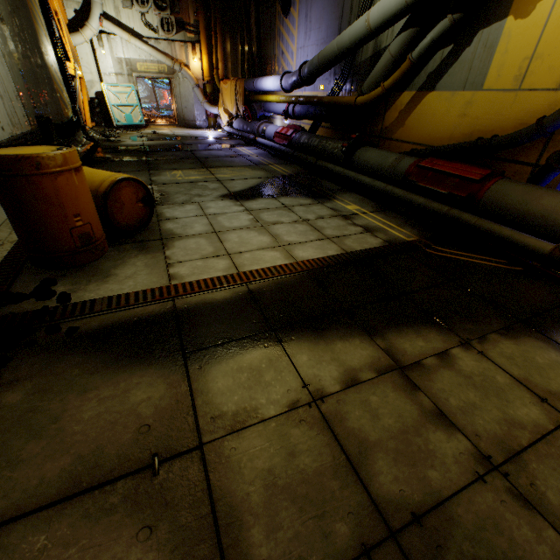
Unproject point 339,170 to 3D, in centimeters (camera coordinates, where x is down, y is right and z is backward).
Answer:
(-271, 148, -692)

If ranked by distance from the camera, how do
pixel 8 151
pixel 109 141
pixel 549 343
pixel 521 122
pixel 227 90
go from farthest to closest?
pixel 227 90 > pixel 109 141 > pixel 521 122 > pixel 8 151 > pixel 549 343

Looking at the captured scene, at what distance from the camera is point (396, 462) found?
159 cm

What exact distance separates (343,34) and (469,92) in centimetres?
325

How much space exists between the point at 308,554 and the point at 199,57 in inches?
799

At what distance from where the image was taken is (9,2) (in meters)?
6.27

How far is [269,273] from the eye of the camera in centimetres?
322

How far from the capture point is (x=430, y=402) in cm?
192

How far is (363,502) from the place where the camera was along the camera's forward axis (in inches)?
55.9

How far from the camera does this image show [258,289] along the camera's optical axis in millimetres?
2973

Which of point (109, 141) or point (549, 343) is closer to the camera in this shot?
point (549, 343)

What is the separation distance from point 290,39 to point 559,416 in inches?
543

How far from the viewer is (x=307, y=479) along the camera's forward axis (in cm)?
150

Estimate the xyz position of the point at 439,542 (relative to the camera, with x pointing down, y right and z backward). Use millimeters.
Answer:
(1222, 742, -1301)

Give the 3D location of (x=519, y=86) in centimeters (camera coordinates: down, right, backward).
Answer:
(-326, 403, -471)

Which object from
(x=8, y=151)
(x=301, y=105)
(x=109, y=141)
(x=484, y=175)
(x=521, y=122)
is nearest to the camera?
(x=8, y=151)

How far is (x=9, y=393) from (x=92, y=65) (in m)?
18.9

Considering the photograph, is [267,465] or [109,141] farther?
[109,141]

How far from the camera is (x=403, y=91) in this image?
6.75m

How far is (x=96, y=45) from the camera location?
13797mm

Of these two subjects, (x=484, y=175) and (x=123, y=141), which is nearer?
(x=484, y=175)

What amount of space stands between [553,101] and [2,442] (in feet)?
24.5

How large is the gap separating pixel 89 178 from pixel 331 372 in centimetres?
383
